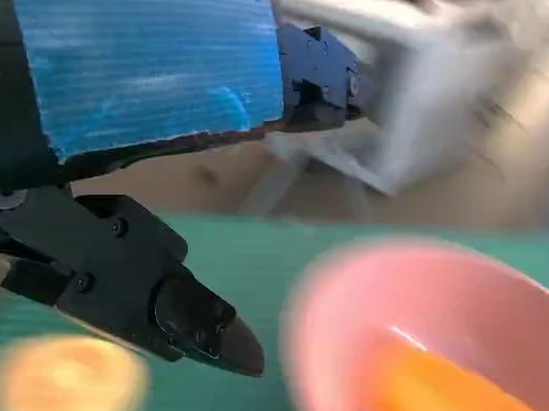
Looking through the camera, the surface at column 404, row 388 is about 0.279 meters away.
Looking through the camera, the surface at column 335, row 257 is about 0.423 meters away.
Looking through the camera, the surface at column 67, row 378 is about 0.259 meters away.
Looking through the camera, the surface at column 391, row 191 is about 1.660 meters away.
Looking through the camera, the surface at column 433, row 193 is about 1.732 meters away.
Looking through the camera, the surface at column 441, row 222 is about 1.576 meters away.
